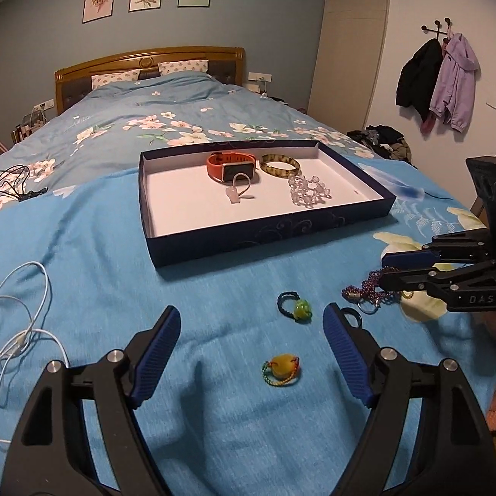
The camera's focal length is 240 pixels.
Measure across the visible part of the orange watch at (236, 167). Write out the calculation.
True span ≈ 6.2 cm
Opposite edges: (206, 167), (255, 167)
Apparent span = 255 - 206 = 49 px
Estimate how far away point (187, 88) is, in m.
1.393
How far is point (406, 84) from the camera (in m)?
1.090
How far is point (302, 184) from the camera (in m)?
0.307
